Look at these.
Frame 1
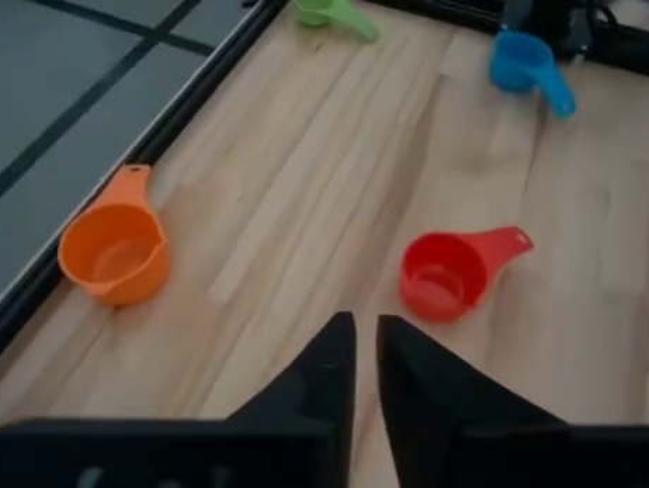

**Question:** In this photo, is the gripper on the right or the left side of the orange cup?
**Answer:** Right

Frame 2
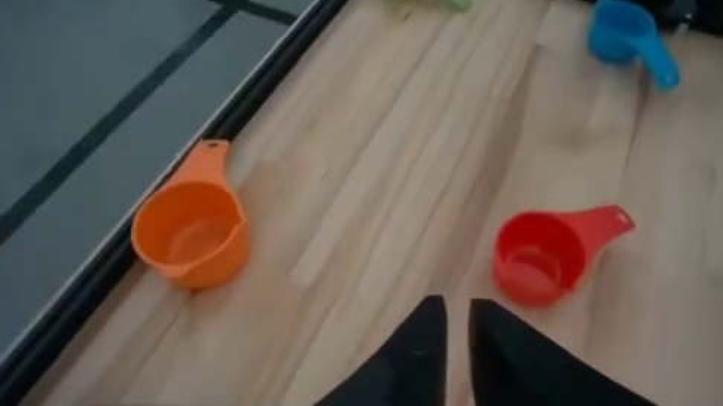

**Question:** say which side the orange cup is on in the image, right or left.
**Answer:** Left

